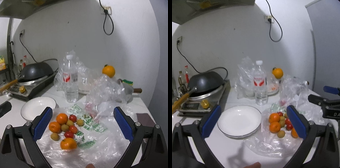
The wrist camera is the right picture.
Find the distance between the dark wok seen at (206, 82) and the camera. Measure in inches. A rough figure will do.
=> roughly 16 inches
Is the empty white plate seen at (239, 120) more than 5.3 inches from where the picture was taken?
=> yes
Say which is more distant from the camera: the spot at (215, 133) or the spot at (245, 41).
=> the spot at (245, 41)
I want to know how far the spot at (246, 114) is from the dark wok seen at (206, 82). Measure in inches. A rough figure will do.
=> roughly 12 inches
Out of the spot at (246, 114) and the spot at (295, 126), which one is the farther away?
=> the spot at (246, 114)
